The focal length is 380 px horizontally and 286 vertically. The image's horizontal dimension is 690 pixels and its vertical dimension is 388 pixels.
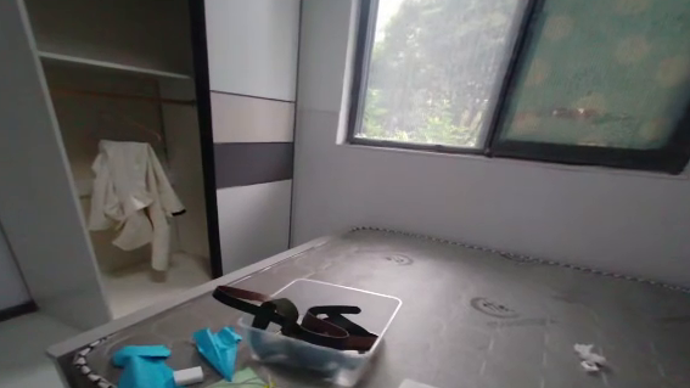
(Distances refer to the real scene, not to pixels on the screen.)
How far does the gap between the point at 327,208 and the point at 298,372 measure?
133.7cm

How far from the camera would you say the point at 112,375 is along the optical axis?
67.6 cm

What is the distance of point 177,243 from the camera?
2152mm

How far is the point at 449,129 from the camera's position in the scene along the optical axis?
2.644m

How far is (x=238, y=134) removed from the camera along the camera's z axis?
166.8cm

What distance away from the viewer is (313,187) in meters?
2.043

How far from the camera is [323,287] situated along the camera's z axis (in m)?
0.998

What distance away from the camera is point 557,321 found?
40.54 inches

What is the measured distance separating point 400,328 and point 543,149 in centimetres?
117.6

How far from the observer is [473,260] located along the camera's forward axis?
1582 millimetres

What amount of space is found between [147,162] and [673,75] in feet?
6.066

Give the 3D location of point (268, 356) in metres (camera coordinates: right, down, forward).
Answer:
(-0.169, 0.470, 0.749)

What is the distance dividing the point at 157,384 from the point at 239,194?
1.211 metres

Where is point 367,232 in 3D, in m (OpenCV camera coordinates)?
(0.111, 0.258, 1.900)

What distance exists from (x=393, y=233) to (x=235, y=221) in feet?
2.526

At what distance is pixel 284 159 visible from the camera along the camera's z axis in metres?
2.011

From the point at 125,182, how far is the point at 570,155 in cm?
173.7

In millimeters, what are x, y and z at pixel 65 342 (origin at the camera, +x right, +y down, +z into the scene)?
(-642, 443, 772)
